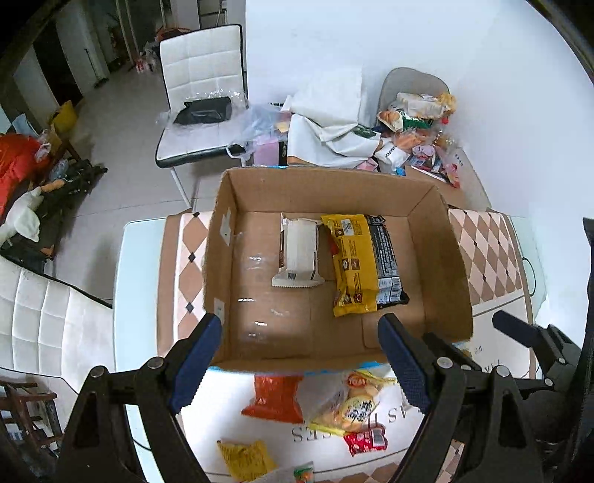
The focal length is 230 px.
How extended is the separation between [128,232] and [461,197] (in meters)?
1.125

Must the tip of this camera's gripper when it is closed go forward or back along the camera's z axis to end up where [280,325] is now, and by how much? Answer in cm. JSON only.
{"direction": "forward", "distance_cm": 17.8}

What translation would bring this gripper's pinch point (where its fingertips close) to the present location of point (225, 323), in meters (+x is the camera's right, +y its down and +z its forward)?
(-0.097, 0.059, 0.148)

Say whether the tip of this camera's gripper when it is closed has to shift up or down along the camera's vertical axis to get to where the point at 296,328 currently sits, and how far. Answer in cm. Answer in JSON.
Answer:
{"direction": "down", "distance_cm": 7.2}

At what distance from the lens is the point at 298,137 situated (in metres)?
0.732

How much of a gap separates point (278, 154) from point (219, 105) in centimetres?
40.3

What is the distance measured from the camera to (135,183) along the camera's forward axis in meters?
1.159

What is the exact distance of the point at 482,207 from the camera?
0.694m

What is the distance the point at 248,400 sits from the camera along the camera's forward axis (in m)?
0.273

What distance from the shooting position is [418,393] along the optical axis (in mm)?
64

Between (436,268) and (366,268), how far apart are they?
12.1 cm

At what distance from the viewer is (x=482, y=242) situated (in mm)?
410

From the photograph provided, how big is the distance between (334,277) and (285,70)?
84.8 centimetres

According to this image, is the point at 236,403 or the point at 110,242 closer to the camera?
the point at 236,403

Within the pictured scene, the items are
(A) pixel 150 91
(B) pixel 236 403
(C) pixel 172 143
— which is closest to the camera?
(B) pixel 236 403

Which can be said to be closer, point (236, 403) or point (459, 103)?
point (236, 403)

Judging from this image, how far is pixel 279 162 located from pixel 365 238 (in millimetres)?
628

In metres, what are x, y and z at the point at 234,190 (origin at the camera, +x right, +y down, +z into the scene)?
(-0.094, -0.089, 0.313)

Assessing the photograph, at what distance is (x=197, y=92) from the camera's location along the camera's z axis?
818 millimetres

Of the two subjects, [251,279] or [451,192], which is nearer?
[251,279]

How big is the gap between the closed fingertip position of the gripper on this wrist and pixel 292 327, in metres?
0.192

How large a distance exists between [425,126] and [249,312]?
934mm

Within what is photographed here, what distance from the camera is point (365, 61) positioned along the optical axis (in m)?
0.650

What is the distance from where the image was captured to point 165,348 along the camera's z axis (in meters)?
0.285

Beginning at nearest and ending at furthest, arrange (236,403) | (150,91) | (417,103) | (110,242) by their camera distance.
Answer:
(236,403), (417,103), (110,242), (150,91)

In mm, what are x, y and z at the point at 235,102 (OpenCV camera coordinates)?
(-297, -706, 879)

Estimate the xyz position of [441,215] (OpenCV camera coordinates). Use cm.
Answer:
(21.8, -5.7, 29.8)
